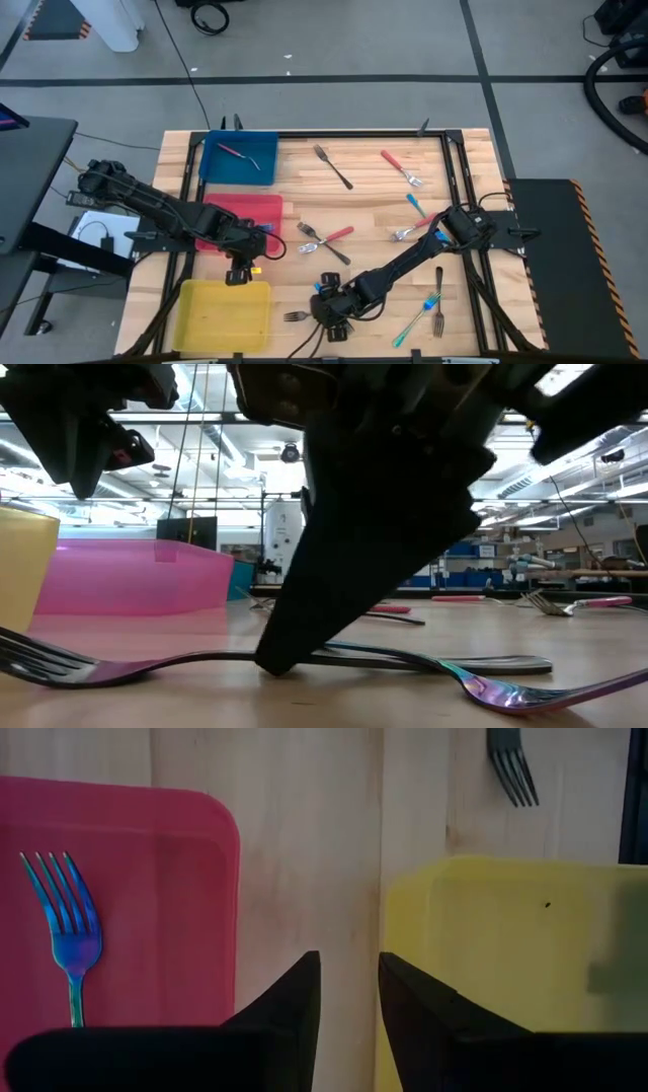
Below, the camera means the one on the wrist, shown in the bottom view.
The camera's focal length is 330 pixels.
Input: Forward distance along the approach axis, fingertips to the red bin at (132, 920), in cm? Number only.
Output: 8.1
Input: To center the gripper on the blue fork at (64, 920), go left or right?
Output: left
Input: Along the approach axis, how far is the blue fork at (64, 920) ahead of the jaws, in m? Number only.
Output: 0.071
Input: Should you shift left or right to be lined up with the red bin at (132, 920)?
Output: left
